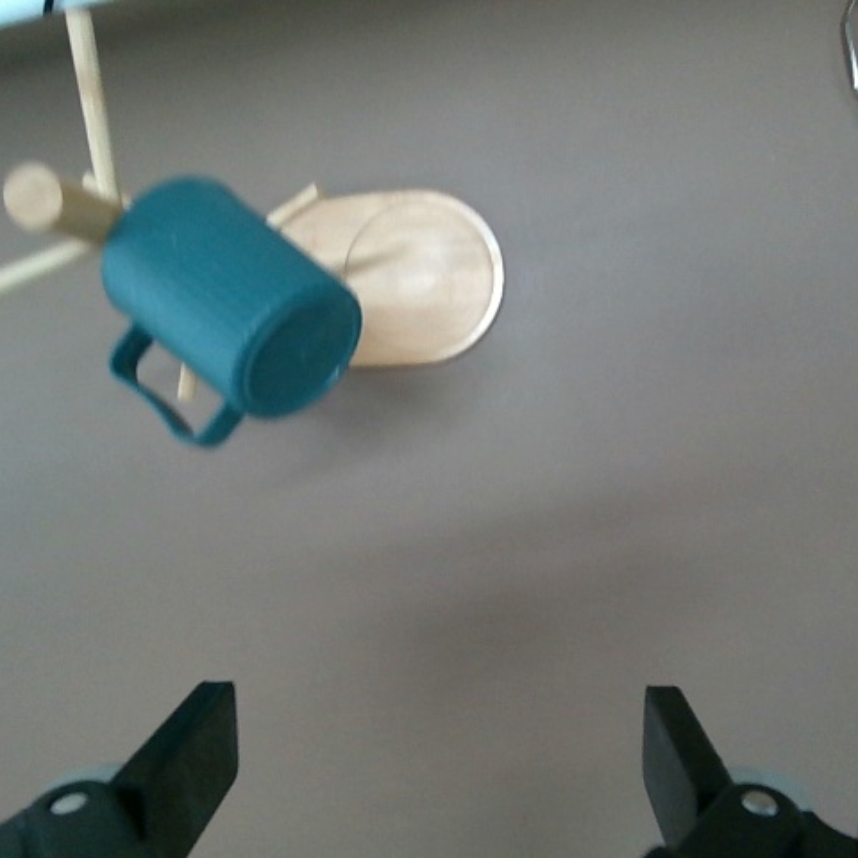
how far forward along the approach axis is the cup at x=229, y=317 relative to the finger tips
I need it in cm. Digits only. Answer: 14
Estimate the sideways and vertical offset of the cup at x=229, y=317 from the gripper's line of sight. I need it in cm. Digits only. Use signs: + is right and down. Answer: (-10, -10)
